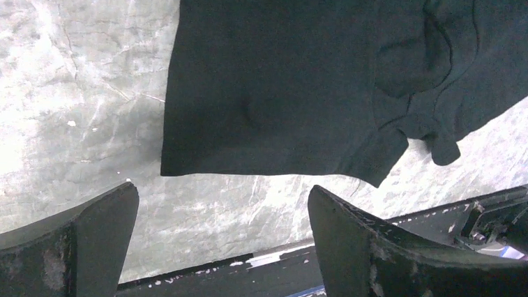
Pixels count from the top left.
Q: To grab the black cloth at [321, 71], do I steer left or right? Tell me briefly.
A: With the gripper as reference, the black cloth at [321, 71] sits to the right.
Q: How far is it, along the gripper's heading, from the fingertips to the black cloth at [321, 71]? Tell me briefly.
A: The approach depth from the fingertips to the black cloth at [321, 71] is about 8.6 centimetres.
